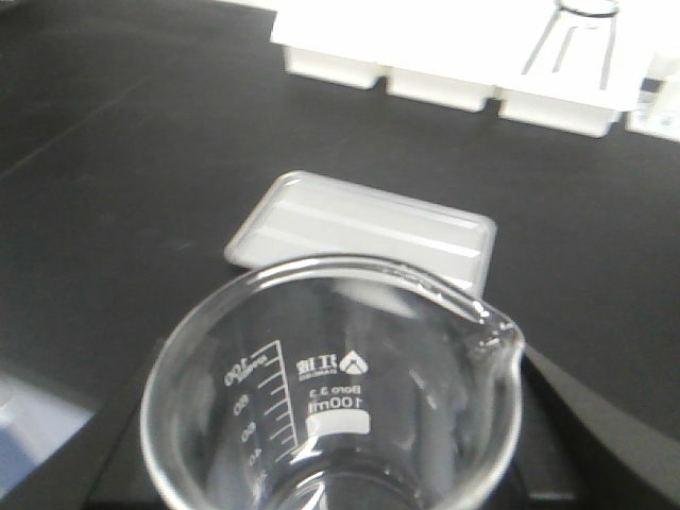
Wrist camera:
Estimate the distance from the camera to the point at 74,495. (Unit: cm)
6.9

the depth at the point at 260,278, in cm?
11.4

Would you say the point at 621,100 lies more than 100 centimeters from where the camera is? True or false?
False.

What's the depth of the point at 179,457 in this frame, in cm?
8.5

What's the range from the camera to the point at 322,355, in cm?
12.2

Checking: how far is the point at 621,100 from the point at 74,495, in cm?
69.3

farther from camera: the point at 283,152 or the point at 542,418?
point at 283,152

